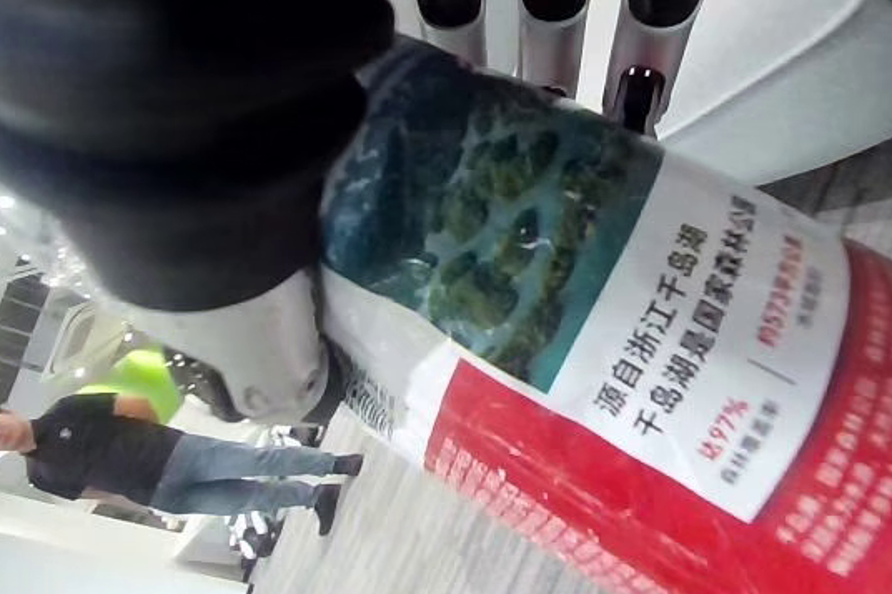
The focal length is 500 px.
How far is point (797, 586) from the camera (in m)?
0.066
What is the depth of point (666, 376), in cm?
6.9
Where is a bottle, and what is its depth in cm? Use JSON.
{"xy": [699, 393], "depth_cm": 6.8}
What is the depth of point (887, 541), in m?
0.063
